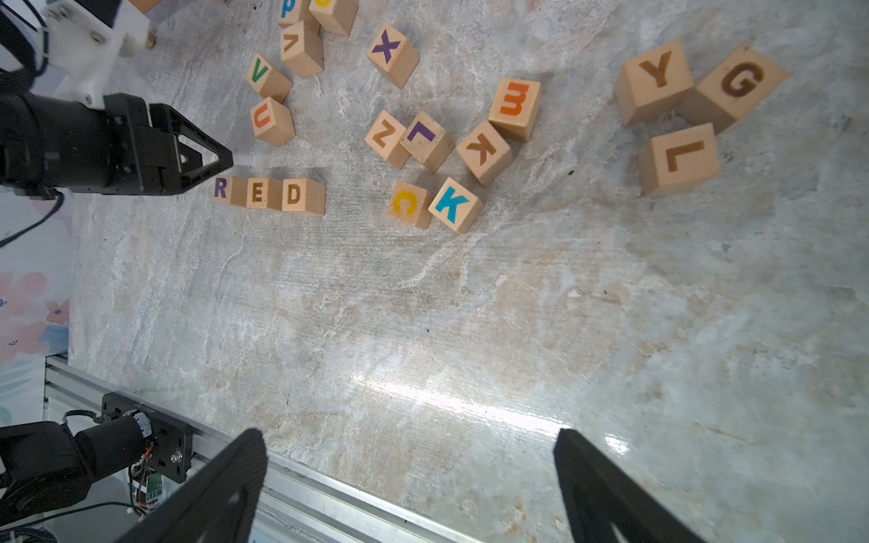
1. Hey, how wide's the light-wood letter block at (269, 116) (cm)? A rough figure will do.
4 cm.
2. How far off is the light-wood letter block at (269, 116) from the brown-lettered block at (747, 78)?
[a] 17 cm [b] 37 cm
b
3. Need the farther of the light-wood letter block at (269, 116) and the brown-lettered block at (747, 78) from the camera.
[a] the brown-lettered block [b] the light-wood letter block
b
